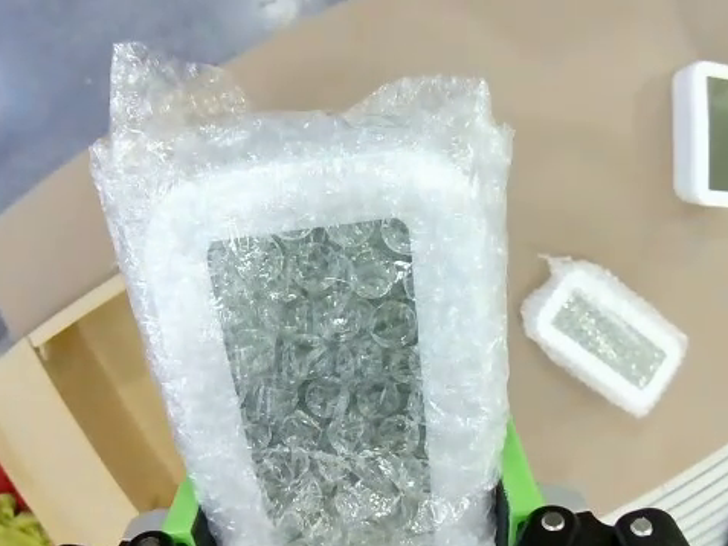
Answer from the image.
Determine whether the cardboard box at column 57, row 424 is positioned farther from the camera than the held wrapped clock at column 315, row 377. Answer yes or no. yes
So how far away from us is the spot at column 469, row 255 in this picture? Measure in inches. roughly 4.0 in
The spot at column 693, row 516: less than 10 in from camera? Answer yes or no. no
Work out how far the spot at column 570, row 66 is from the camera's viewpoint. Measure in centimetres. roughly 47.0 cm
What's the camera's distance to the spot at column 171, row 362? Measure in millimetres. roughly 105 mm
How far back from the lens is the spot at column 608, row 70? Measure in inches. roughly 18.5 in
